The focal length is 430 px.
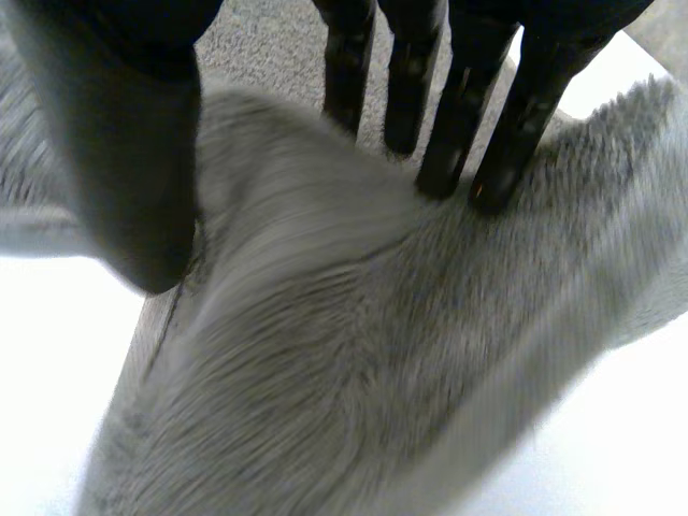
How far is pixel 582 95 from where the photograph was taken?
0.360 m

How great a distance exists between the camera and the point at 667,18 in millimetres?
480

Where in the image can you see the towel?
(355, 356)

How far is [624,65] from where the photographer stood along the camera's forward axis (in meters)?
0.434
